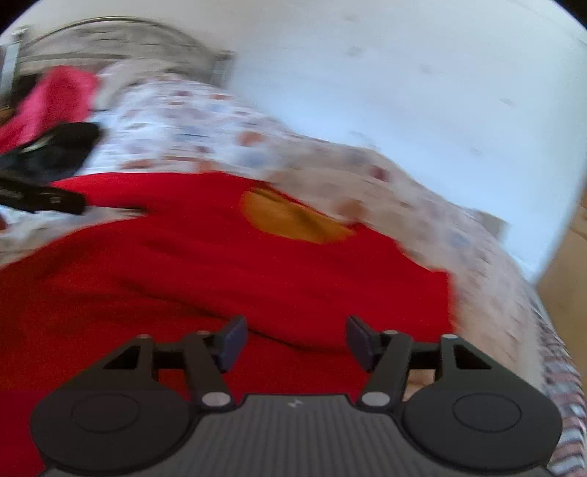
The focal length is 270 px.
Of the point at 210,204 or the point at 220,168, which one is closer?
the point at 210,204

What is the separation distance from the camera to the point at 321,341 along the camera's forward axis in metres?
0.212

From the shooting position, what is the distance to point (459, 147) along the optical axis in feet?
3.487

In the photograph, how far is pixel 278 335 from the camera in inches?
8.12

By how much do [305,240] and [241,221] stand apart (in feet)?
0.286

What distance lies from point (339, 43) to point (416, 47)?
1.433 ft

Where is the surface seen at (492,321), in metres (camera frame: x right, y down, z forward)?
(0.296, 0.100, 0.326)

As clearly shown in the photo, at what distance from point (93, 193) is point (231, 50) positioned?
1845 millimetres

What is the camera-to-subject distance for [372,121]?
1250mm

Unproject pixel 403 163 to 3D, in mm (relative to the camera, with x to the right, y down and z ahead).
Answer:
(535, -463, 1236)

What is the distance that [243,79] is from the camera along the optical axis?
1.557m

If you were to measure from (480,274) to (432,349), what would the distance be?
442mm

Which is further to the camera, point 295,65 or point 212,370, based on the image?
point 295,65

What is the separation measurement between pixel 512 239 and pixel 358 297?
1244 millimetres

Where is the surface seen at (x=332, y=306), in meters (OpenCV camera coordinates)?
(0.034, 0.049, 0.257)

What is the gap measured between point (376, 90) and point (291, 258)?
1.294 m

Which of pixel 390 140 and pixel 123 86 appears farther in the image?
pixel 390 140

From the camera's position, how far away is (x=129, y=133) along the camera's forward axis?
499 mm

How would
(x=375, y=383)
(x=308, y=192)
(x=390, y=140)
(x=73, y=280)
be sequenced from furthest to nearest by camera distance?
(x=390, y=140) → (x=308, y=192) → (x=73, y=280) → (x=375, y=383)

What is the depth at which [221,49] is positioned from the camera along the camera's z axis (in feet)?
4.890

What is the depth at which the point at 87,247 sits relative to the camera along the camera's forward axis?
22.9 cm

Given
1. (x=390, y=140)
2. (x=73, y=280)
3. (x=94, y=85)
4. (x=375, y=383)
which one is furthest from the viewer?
(x=390, y=140)

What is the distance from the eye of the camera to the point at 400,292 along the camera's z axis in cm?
31.0
